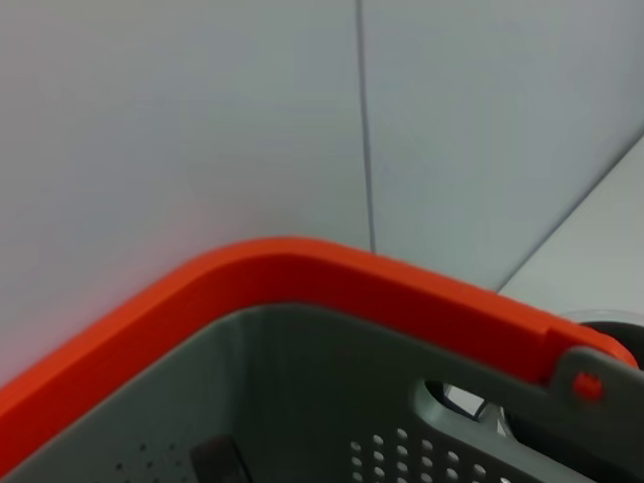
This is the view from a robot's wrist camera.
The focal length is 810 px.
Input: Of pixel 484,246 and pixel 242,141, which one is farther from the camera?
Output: Pixel 484,246.
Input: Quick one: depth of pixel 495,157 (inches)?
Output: Around 17.8 inches.
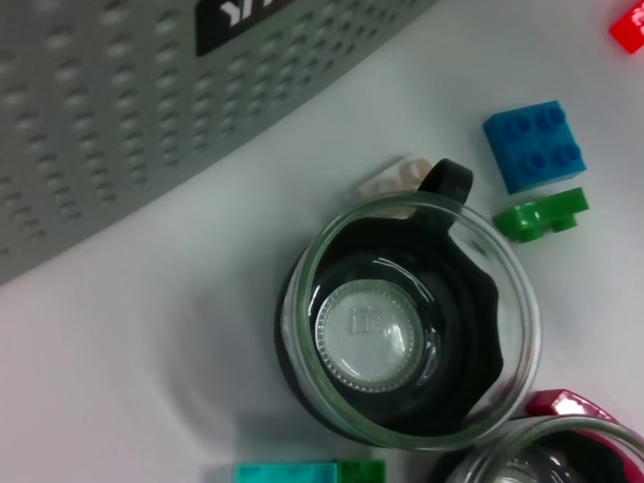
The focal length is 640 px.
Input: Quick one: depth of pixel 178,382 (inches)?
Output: Around 8.1 inches.
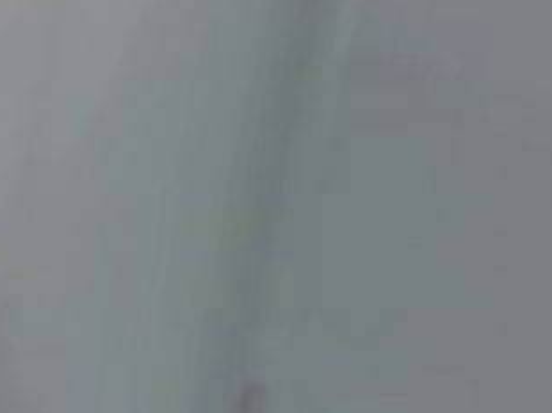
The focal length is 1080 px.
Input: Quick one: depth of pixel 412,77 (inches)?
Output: Around 31.8 inches.
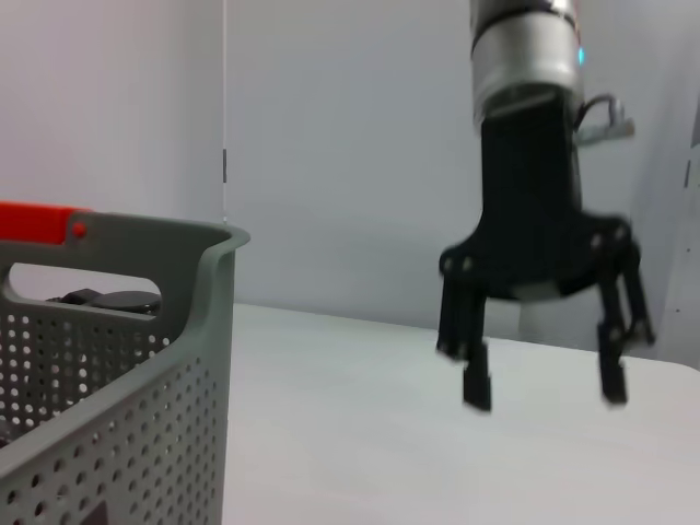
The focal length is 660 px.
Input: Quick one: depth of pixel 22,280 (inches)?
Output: Around 21.7 inches.
